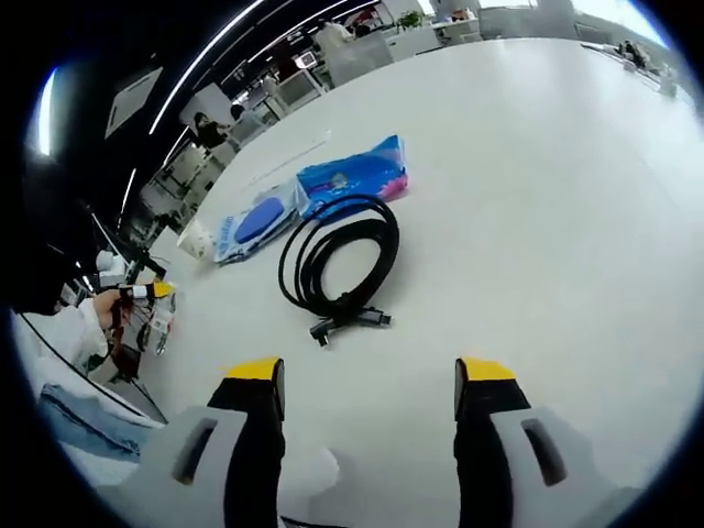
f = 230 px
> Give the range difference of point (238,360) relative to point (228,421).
It's 16.3 centimeters deeper.
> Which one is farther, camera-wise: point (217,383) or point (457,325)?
Point (217,383) is farther.
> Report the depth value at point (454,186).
Roughly 20.1 centimeters.
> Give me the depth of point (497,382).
7.3 centimeters or so.
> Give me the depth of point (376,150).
Point (376,150) sits about 24.4 centimeters away.
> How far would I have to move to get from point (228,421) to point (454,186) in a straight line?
That's roughly 23.1 centimeters.
